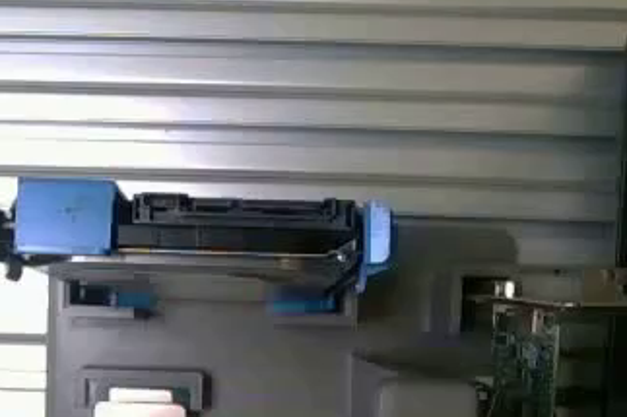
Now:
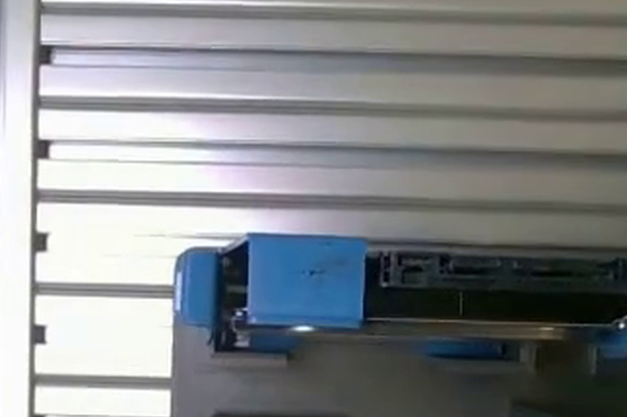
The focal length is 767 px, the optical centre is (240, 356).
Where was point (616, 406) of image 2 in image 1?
[448, 360]
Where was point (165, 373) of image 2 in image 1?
[43, 330]
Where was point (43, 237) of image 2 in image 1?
out of view
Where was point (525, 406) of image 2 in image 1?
[360, 358]
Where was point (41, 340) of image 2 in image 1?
out of view
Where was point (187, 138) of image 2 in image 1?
[63, 117]
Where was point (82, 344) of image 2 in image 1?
out of view
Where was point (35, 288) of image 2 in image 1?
out of view
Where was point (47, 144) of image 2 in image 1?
out of view
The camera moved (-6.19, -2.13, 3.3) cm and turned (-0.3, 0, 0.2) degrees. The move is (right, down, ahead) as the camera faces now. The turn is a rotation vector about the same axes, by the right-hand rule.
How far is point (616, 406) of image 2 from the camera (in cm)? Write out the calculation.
Match in image 1: (448, 360)
Lens distortion: small
Corrected for the turn = (448, 360) rotated by (0.3, 0, -0.2) degrees = (448, 355)
Disparity in x = 448 − 616 = -168 px
Pixels from centre = 448 − 240 = 208 px
Depth = (focal length × move right − pixels from centre × move ahead) / disparity = (767 × (-6.19) − 208 × 3.3) / (-168) = (-4747.73 − 686.4) / (-168) = -5434.13 / (-168) = 32.3 cm
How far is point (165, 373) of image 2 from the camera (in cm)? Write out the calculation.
Match in image 1: (43, 330)
Lens distortion: small
Corrected for the turn = (43, 330) rotated by (0.3, 0, -0.2) degrees = (43, 327)
Disparity in x = 43 − 165 = -122 px
Pixels from centre = 43 − 240 = -197 px
Depth = (focal length × move right − pixels from centre × move ahead) / disparity = (767 × (-6.19) − (-197) × 3.3) / (-122) = (-4747.73 − (-650.1)) / (-122) = -4097.63 / (-122) = 33.6 cm
